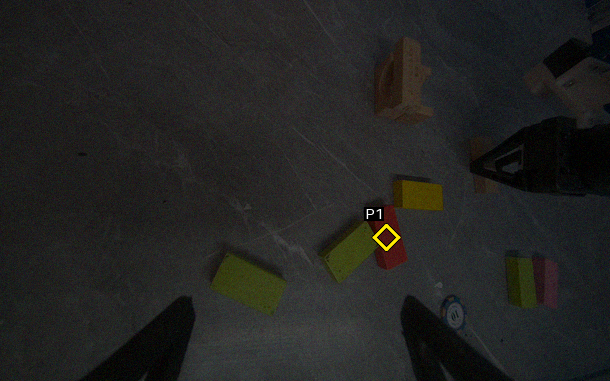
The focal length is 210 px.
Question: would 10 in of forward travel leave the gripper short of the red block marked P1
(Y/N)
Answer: N

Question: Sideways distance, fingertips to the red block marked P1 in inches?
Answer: right 3.9 in

